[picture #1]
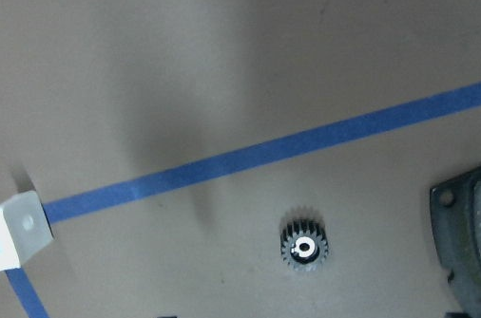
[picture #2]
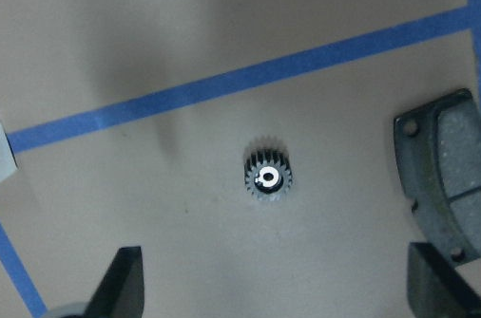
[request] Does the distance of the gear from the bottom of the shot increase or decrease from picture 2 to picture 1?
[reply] decrease
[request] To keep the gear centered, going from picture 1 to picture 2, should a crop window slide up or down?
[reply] up
